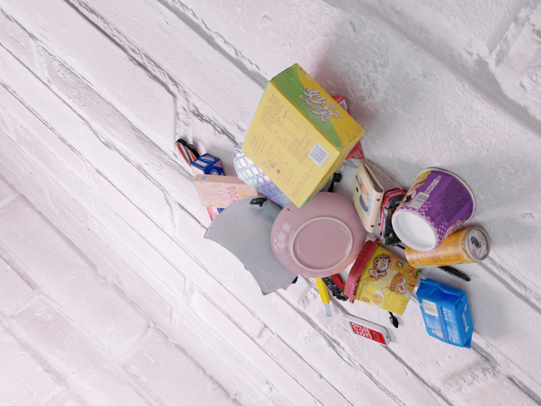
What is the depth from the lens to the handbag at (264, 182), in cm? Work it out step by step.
Edges: (233, 150), (285, 206)
Actual size parallel to the image plane ≈ 15.6 cm
Size in pixels = √((285 − 233)² + (206 − 150)²) = 76 px
Focal length ≈ 520 px
Distance from the camera = focal length × actual size ÷ size in pixels = 520 × 15.6 ÷ 76 = 106.7 cm
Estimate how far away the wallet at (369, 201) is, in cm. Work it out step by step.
Edges: (361, 160), (374, 232)
Actual size parallel to the image plane ≈ 13.1 cm
Size in pixels = √((374 − 361)² + (232 − 160)²) = 73 px
Distance from the camera = focal length × actual size ÷ size in pixels = 520 × 13.1 ÷ 73 = 93.3 cm
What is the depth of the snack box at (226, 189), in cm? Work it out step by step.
Edges: (196, 190), (259, 194)
Actual size parallel to the image plane ≈ 14.9 cm
Size in pixels = √((259 − 196)² + (194 − 190)²) = 63 px
Distance from the camera = focal length × actual size ÷ size in pixels = 520 × 14.9 ÷ 63 = 123.0 cm
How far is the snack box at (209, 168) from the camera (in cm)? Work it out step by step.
Edges: (200, 155), (221, 211)
Actual size parallel to the image plane ≈ 15.3 cm
Size in pixels = √((221 − 200)² + (211 − 155)²) = 60 px
Distance from the camera = focal length × actual size ÷ size in pixels = 520 × 15.3 ÷ 60 = 132.6 cm
